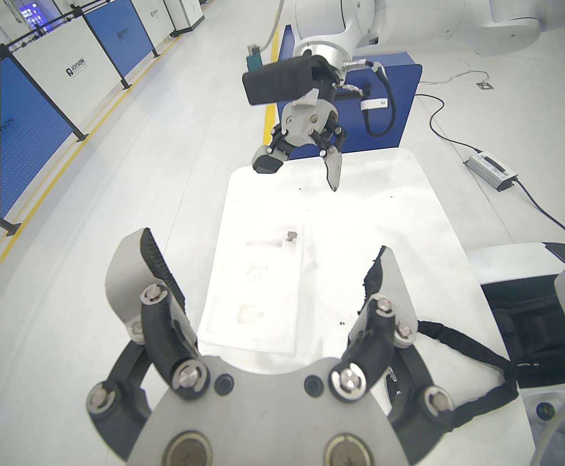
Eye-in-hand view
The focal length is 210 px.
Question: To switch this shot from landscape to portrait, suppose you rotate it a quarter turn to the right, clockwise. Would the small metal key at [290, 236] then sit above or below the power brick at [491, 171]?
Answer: above

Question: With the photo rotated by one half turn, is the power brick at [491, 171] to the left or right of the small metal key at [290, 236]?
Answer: left

